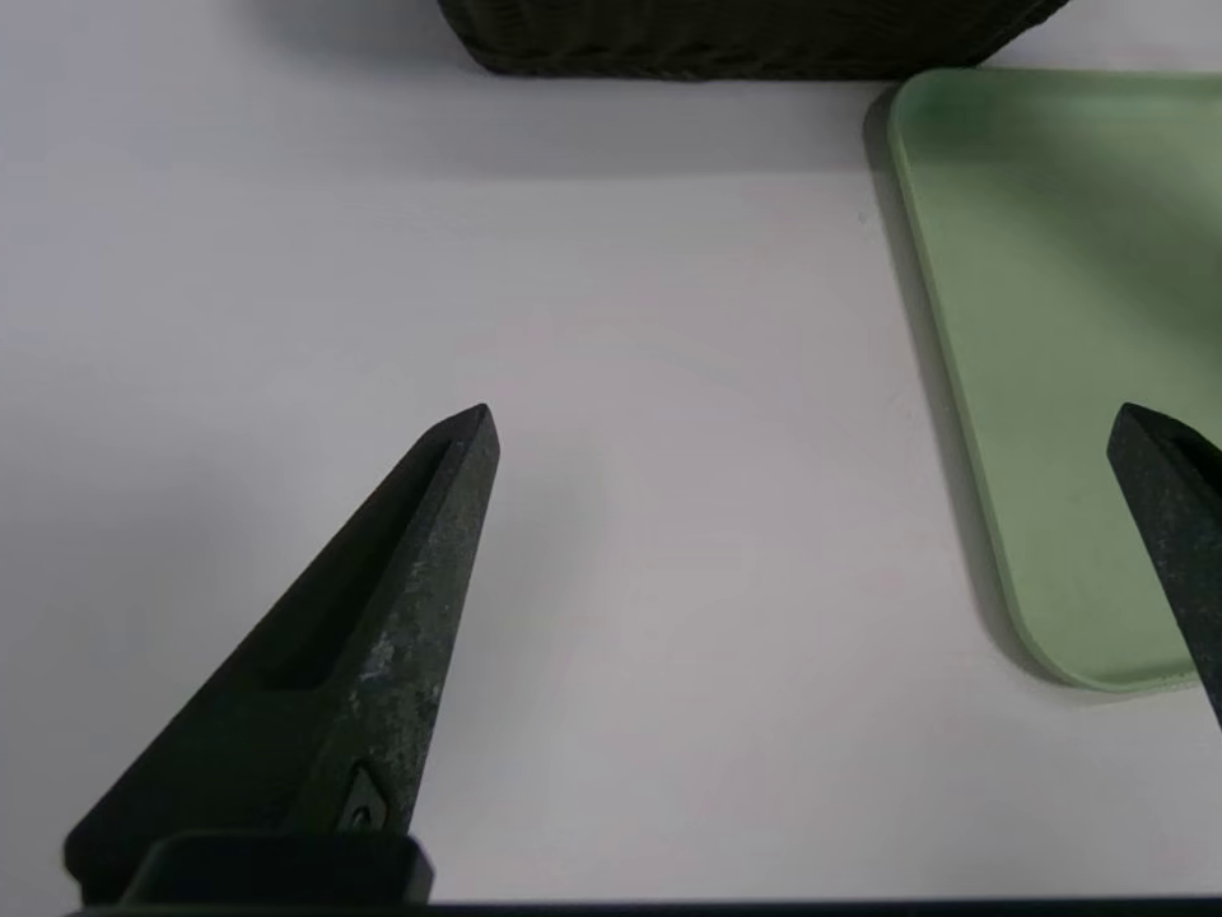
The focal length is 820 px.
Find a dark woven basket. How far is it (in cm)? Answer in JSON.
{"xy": [670, 40], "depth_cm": 32.0}
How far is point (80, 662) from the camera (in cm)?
24.1
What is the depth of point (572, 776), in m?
0.25
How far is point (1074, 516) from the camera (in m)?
0.31
